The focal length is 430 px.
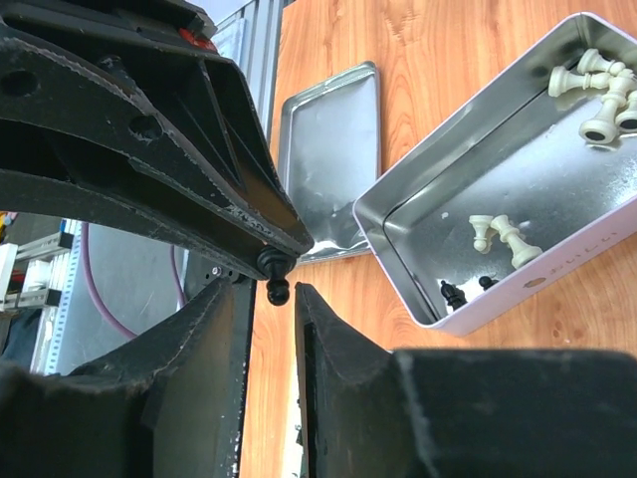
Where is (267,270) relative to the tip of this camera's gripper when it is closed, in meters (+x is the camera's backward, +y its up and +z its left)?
(-0.014, 0.005, 0.000)

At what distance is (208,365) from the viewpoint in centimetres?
10.8

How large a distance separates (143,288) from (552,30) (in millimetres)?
530

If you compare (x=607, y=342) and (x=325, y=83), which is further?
(x=325, y=83)

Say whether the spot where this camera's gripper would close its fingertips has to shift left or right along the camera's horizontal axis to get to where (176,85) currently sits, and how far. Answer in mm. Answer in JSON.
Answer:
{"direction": "left", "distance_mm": 30}

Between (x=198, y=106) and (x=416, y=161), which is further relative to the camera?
(x=416, y=161)

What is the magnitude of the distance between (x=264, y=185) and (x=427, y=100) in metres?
0.262

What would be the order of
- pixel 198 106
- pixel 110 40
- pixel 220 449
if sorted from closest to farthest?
pixel 110 40, pixel 198 106, pixel 220 449

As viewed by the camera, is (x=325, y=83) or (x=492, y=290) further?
(x=325, y=83)

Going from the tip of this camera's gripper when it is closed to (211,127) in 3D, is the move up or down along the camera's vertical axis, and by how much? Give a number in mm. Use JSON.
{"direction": "up", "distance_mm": 56}

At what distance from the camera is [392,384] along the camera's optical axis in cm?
4.1

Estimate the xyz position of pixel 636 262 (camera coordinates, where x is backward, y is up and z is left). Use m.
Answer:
(-0.262, -0.013, -0.182)

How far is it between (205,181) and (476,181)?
253 millimetres

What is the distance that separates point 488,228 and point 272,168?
0.198 m

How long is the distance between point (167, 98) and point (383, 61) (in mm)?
324

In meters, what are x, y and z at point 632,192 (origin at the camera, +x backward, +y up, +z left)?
(-0.270, 0.028, -0.186)

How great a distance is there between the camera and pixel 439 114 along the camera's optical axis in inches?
14.49

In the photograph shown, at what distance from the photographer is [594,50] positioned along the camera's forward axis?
0.955ft

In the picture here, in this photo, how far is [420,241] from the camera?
1.135 feet

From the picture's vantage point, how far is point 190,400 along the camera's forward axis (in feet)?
0.292

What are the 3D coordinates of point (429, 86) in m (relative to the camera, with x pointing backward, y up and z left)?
(-0.381, 0.133, -0.096)

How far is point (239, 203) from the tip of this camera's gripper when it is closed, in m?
0.031

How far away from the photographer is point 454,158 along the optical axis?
0.342 meters

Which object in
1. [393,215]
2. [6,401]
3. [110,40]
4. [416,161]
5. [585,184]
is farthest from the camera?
[393,215]

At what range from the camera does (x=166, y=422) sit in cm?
7.0

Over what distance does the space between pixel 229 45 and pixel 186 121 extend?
1.727 ft

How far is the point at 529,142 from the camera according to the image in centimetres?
31.5
